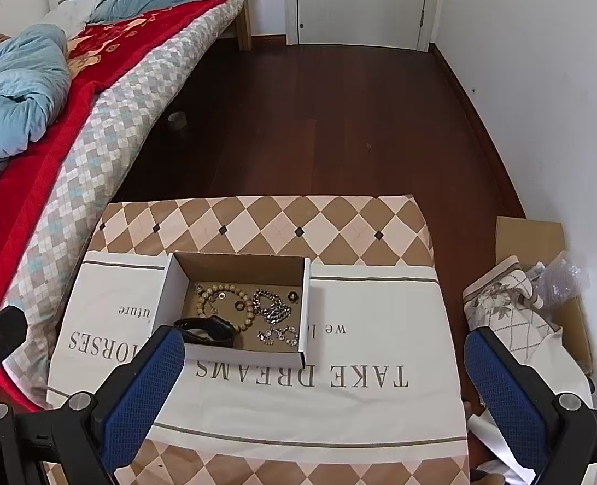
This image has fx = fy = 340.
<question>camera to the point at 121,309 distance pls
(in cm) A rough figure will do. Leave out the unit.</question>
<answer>45</answer>
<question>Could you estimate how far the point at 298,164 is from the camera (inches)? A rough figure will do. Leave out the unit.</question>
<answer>50</answer>
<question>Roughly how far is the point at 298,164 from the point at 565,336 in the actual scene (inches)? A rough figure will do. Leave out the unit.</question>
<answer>42</answer>
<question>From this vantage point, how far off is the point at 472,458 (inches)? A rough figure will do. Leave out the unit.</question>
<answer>24</answer>
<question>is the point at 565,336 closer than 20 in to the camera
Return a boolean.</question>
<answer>False</answer>
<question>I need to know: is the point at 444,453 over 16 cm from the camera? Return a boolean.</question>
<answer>True</answer>
